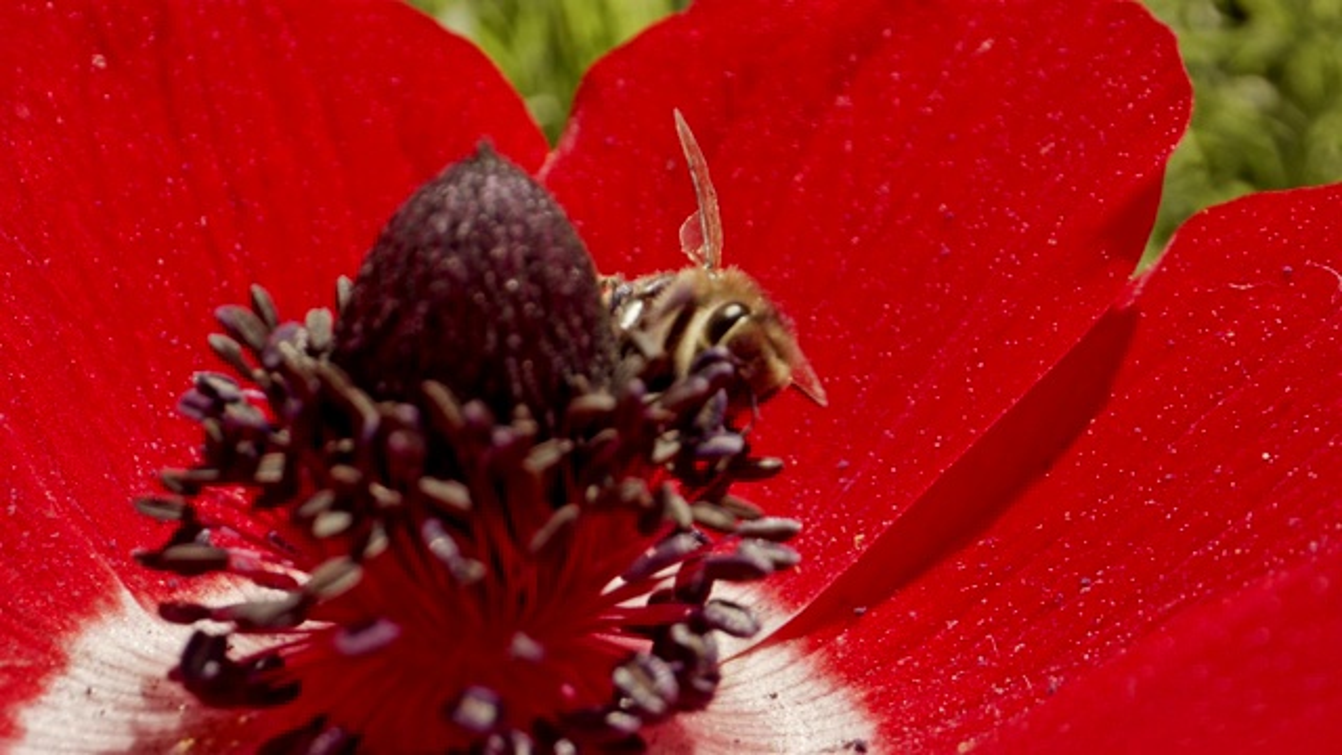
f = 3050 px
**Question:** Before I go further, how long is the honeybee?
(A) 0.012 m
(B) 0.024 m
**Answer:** A

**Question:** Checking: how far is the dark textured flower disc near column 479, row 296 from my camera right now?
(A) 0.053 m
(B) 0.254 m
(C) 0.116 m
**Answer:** C

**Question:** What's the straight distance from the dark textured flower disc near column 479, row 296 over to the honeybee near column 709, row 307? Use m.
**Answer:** 0.012 m

